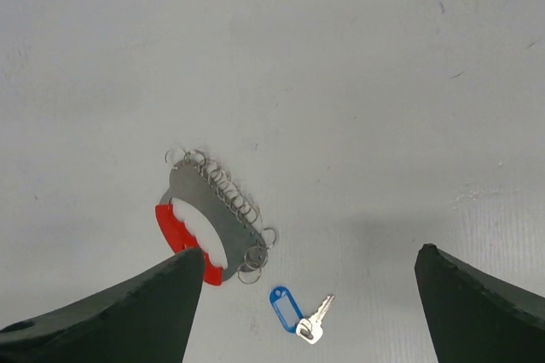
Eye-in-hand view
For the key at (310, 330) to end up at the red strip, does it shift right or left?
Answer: Left.
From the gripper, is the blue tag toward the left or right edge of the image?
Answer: Left.
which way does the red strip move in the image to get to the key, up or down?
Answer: Down.
